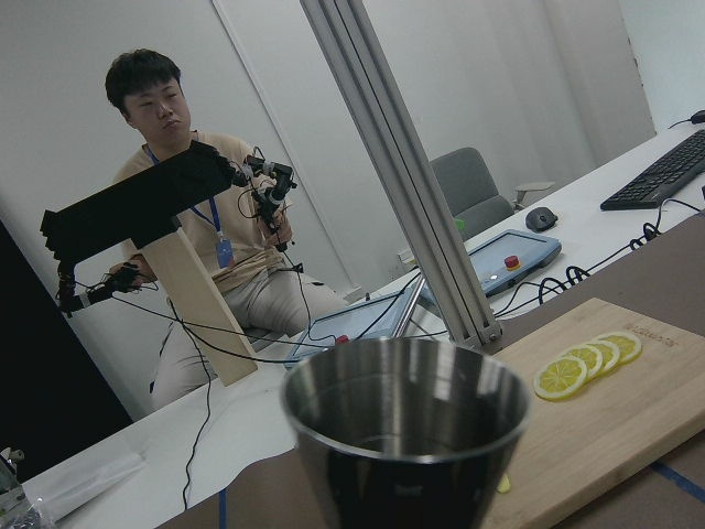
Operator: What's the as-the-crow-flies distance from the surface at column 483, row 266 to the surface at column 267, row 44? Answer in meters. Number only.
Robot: 1.76
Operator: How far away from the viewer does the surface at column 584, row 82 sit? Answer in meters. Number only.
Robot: 2.39
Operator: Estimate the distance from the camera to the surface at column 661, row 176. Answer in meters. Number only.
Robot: 1.19
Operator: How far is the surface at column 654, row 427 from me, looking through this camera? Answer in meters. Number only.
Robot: 0.44
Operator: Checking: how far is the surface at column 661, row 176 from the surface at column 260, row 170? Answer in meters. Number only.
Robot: 0.95
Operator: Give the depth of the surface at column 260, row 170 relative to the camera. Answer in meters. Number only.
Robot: 1.25
